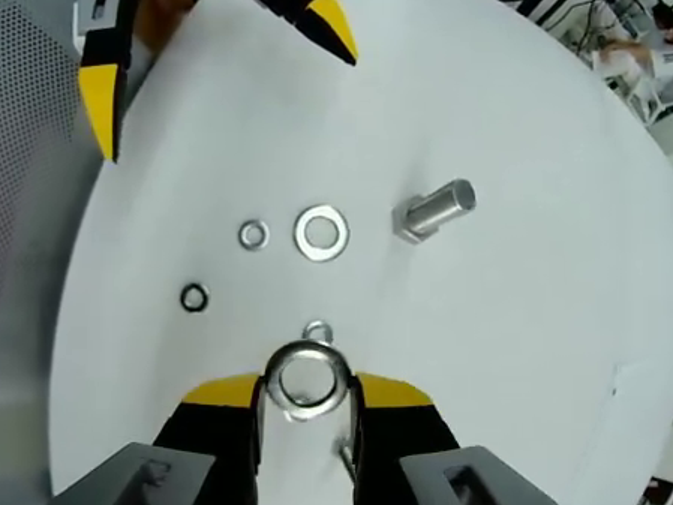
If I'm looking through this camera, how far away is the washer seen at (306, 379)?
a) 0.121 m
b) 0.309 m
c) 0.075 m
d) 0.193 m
d
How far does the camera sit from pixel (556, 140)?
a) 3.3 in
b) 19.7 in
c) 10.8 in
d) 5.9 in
c
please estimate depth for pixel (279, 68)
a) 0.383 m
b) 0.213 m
b
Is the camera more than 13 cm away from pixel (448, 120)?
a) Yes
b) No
a
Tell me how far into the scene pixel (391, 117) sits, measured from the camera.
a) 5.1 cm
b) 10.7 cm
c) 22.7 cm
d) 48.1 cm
c
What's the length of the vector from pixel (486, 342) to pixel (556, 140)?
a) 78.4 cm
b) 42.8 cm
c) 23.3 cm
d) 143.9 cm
c
